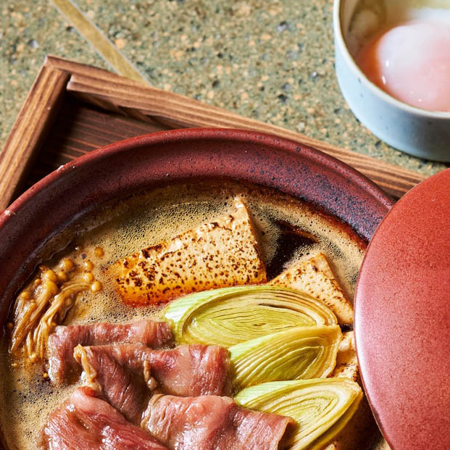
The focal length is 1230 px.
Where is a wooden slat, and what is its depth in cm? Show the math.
Position in the image: (211, 117)
Opposite edges: (55, 64), (419, 180)
Size in pixels = √((419 − 55)² + (180 − 64)²) = 382 px
True size ≈ 16.2 cm
Distance from the camera = focal length × true size ÷ size in pixels = 1230 × 16.2 ÷ 382 = 52.2 cm
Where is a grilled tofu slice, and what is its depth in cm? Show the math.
Position in the image: (194, 260)
Opposite edges: (117, 287), (257, 238)
Size in pixels = √((257 − 117)² + (287 − 238)²) = 148 px
True size ≈ 5.8 cm
Distance from the camera = focal length × true size ÷ size in pixels = 1230 × 5.8 ÷ 148 = 48.2 cm
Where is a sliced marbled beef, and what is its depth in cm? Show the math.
Position in the image: (153, 372)
Opposite edges: (85, 375), (229, 371)
Size in pixels = √((229 − 85)² + (375 − 371)²) = 144 px
True size ≈ 5.3 cm
Distance from the camera = focal length × true size ÷ size in pixels = 1230 × 5.3 ÷ 144 = 45.3 cm
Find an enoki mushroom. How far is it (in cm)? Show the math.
Position in the image: (47, 306)
Opposite edges: (11, 354), (86, 261)
Size in pixels = √((86 − 11)² + (354 − 261)²) = 119 px
True size ≈ 4.5 cm
Distance from the camera = focal length × true size ÷ size in pixels = 1230 × 4.5 ÷ 119 = 46.5 cm
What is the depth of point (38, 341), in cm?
46.5
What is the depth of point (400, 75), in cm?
54.9
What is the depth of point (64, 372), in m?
0.462
